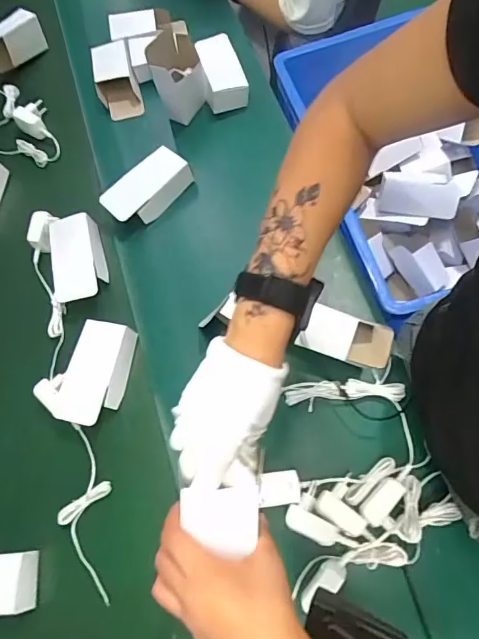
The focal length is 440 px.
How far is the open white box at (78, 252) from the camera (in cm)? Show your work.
Endpoints: (66, 217), (85, 298)
True span ≈ 13.2 cm
Span in pixels = √((85 - 66)² + (298 - 217)²) = 83 px
Depth = focal length × true span / span in pixels = 440 × 13.2 / 83 = 70.0 cm
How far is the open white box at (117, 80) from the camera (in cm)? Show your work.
Endpoints: (103, 44), (126, 119)
True span ≈ 14.6 cm
Span in pixels = √((126 - 103)² + (119 - 44)²) = 78 px
Depth = focal length × true span / span in pixels = 440 × 14.6 / 78 = 82.4 cm
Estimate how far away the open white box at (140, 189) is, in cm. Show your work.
Endpoints: (115, 219), (184, 159)
True span ≈ 14.7 cm
Span in pixels = √((184 - 115)² + (219 - 159)²) = 91 px
Depth = focal length × true span / span in pixels = 440 × 14.7 / 91 = 71.1 cm
